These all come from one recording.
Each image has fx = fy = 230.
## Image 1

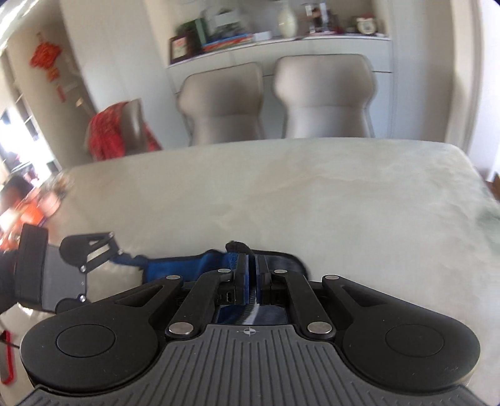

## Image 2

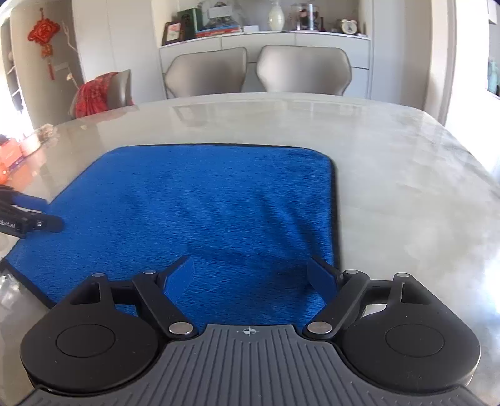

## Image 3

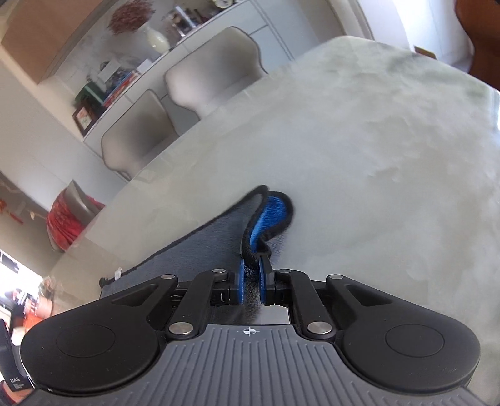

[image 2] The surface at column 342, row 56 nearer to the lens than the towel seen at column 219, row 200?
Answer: no
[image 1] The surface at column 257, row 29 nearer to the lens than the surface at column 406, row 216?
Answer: no
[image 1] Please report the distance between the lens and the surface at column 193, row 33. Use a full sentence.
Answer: The range from the camera to the surface at column 193, row 33 is 1109 mm.
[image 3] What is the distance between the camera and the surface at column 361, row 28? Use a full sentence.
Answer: The camera sees the surface at column 361, row 28 at a depth of 830 mm.
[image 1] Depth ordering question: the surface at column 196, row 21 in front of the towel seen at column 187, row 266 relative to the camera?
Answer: no
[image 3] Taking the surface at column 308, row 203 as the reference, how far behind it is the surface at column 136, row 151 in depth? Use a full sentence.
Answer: The depth gap between the surface at column 308, row 203 and the farther surface at column 136, row 151 is 820 mm.
